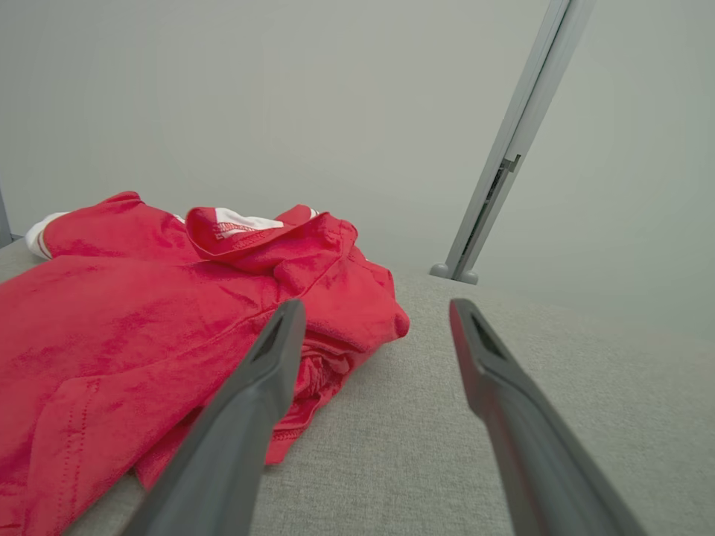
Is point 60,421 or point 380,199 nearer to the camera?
point 60,421

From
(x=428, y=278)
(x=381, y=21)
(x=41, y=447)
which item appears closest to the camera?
(x=41, y=447)

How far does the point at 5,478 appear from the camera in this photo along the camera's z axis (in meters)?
0.160

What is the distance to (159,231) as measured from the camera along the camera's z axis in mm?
354

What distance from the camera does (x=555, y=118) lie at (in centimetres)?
66.8

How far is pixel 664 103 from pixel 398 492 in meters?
0.831

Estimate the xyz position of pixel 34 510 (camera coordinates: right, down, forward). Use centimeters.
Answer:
(-13.0, 9.7, 14.4)

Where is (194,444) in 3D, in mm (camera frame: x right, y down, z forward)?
(-29, 31, 65)

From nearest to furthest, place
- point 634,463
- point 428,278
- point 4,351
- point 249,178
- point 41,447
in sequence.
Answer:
point 41,447 < point 4,351 < point 634,463 < point 428,278 < point 249,178

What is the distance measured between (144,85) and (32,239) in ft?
1.632

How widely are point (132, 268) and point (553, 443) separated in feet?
0.772

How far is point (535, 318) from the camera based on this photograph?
42.1 centimetres

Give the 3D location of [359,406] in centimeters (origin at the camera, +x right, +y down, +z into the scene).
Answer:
(0.1, 9.4, 24.3)

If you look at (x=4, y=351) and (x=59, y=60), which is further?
(x=59, y=60)

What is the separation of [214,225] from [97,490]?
0.483 feet

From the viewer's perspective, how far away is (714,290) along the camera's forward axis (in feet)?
2.662

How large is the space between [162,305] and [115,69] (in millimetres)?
682

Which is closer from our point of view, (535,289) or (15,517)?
(15,517)

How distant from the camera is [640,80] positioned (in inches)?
24.65

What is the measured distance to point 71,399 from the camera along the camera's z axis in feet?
0.542

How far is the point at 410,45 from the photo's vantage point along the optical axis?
0.631 metres

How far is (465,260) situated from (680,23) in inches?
22.37

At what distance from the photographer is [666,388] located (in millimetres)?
342
